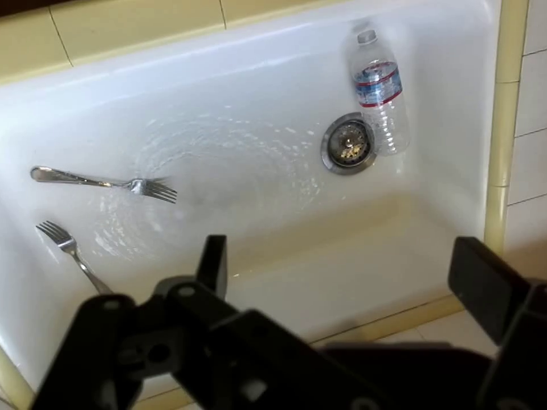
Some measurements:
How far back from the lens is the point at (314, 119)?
667 mm
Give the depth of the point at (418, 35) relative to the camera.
628 mm
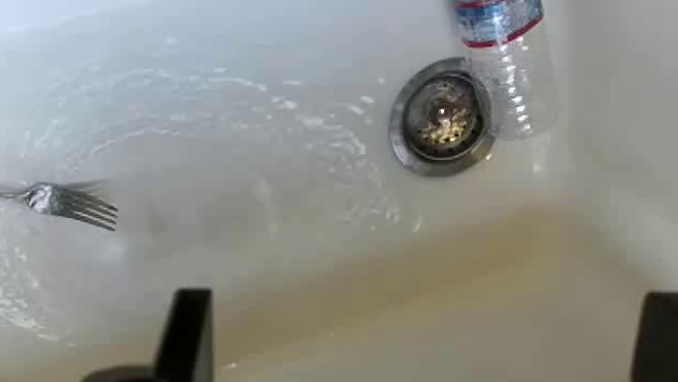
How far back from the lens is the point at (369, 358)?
756 mm
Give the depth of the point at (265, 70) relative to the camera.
648 mm
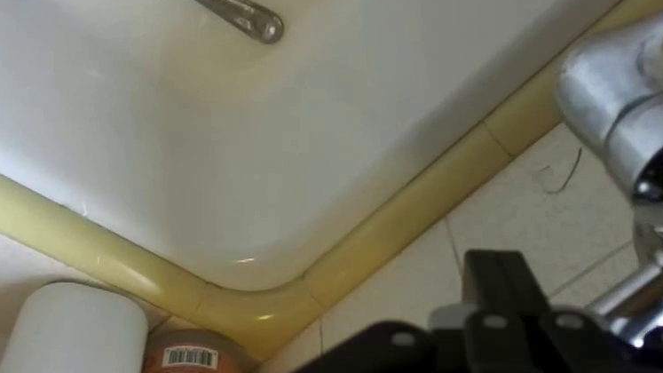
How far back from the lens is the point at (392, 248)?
390 mm
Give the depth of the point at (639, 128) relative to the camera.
156 mm
